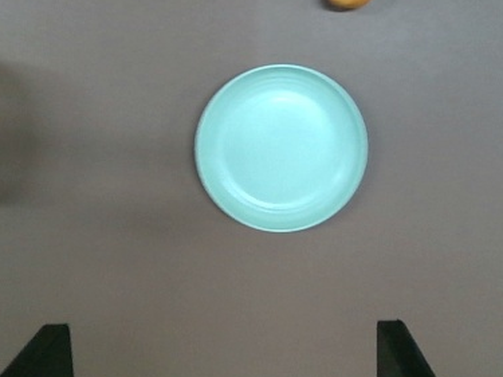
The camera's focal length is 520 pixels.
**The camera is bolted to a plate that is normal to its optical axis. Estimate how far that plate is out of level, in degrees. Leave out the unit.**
13

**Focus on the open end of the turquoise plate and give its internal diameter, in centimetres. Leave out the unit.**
18.5

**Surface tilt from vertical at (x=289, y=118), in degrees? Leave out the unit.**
89

